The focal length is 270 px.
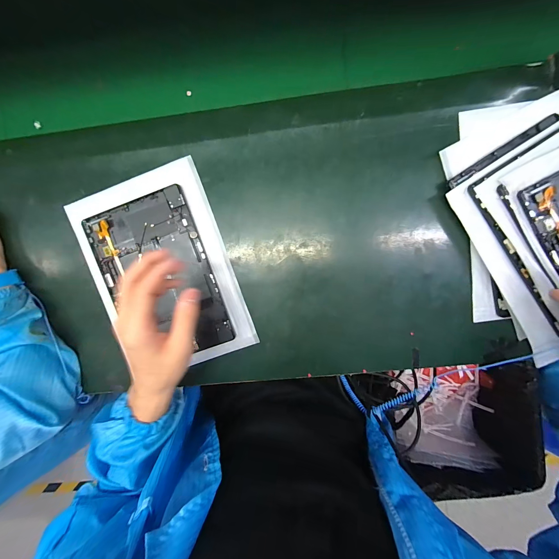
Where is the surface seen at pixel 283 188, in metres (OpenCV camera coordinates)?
(0.006, -0.127, 0.373)

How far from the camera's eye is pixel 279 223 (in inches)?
14.92

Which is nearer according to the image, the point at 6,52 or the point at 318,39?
the point at 318,39

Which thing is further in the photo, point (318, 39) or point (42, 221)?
point (318, 39)

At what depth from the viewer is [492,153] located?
0.35 meters

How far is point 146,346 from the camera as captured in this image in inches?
9.94

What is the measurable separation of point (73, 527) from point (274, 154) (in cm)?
47.1

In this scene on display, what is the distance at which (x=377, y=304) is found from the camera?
0.38 meters

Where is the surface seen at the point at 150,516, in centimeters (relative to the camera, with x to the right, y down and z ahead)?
(-10.7, 19.7, 22.2)

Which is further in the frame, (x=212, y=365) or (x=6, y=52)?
(x=6, y=52)

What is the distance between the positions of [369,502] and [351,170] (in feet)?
1.23

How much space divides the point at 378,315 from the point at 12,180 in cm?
56.5

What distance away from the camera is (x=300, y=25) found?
531 millimetres

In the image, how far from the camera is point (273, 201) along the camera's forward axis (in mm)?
376

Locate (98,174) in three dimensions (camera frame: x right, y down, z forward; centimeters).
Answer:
(-26.3, -15.2, 38.8)

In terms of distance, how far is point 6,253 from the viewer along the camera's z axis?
39.7cm

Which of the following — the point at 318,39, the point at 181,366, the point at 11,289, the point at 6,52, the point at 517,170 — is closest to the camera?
the point at 181,366

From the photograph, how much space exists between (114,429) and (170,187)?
30.5 cm

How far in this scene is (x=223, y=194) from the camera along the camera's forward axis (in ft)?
1.24

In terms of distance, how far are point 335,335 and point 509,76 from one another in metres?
0.41

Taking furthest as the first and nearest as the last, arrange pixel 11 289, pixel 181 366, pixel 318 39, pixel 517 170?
pixel 318 39
pixel 11 289
pixel 517 170
pixel 181 366

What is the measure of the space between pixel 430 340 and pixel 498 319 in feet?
0.31

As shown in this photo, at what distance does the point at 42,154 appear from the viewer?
38.2 centimetres
